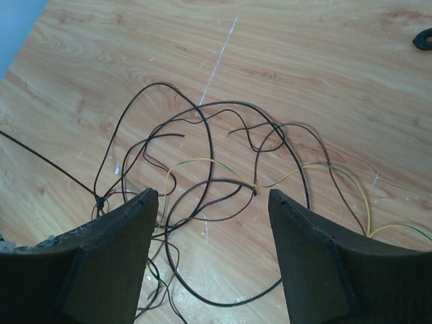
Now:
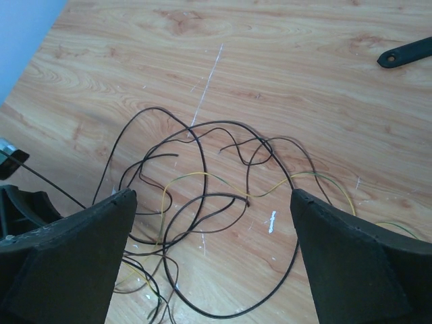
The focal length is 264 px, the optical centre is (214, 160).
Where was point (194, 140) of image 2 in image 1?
[202, 121]
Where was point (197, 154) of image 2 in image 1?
[204, 136]
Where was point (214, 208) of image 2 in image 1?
[220, 195]
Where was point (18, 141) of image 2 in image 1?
[22, 110]
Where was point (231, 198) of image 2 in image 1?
[237, 186]
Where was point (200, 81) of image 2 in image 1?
[211, 56]
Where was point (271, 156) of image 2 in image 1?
[283, 143]
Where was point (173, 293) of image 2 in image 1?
[174, 277]
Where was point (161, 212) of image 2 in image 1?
[164, 194]
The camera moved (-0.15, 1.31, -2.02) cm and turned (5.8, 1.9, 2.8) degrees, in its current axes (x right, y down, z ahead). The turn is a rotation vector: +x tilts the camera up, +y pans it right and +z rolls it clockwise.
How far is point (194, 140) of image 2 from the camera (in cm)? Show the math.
Same point in image 1: (202, 121)
Lens distortion: small
Without the rotation = (202, 121) rotated by (-5.8, -1.9, -2.8) degrees = (192, 149)
Parallax in y = 149 - 140 = 9 px, too small to triangulate
Depth by eye: about 38.7 cm
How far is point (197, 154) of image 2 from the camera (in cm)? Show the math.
Same point in image 1: (204, 136)
Lens distortion: small
Without the rotation = (204, 136) rotated by (-5.8, -1.9, -2.8) degrees = (195, 163)
Parallax in y = 163 - 154 = 9 px, too small to triangulate
Depth by eye: about 37.8 cm
